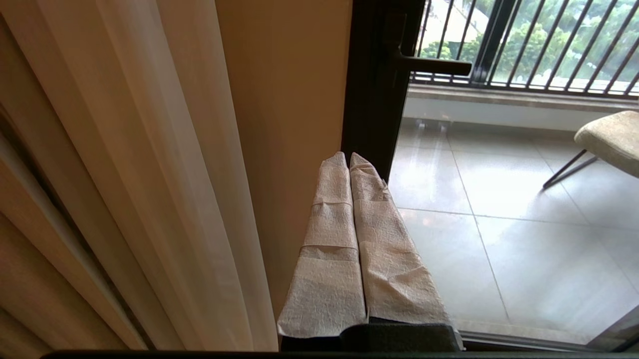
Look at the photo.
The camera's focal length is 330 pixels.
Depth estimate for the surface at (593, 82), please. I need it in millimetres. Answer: 1900 mm
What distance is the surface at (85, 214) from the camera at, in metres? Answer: 0.48 m
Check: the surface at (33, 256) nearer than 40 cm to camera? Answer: no
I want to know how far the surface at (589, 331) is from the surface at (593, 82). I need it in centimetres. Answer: 146 cm
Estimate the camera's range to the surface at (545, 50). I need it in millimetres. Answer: 1813 mm
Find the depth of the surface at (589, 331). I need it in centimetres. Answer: 122 cm
